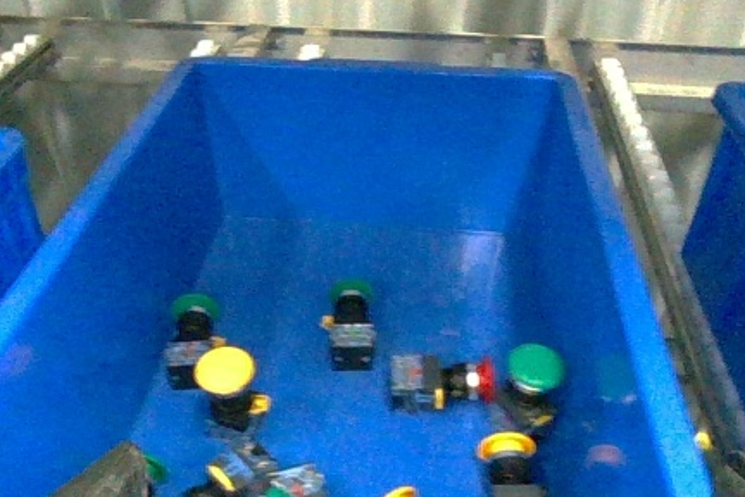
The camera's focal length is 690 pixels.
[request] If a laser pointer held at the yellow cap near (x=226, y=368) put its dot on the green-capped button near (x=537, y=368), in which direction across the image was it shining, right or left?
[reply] Right
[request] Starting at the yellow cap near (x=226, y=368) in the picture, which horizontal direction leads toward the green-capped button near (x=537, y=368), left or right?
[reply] Right
